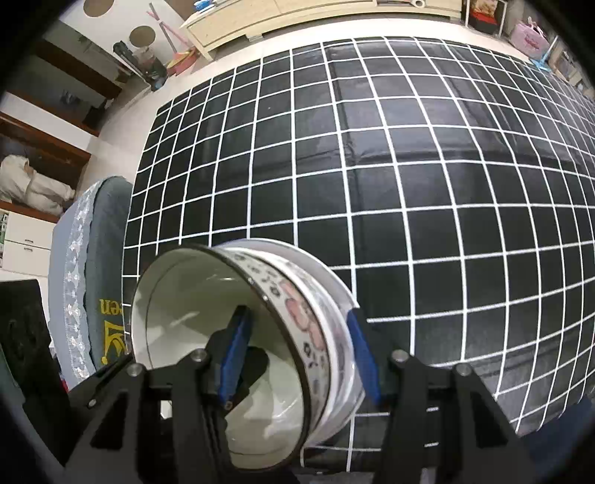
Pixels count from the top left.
distance camera to the point at [279, 144] = 23 cm
true distance the point at [471, 149] to the point at [324, 159] = 16 cm
distance from camera to the point at [401, 377] = 6 cm
viewer distance to the point at [324, 159] = 22 cm
far object the point at [471, 149] vs the point at [126, 170] = the point at [126, 170]
lens-to-point at [169, 86] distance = 119 cm
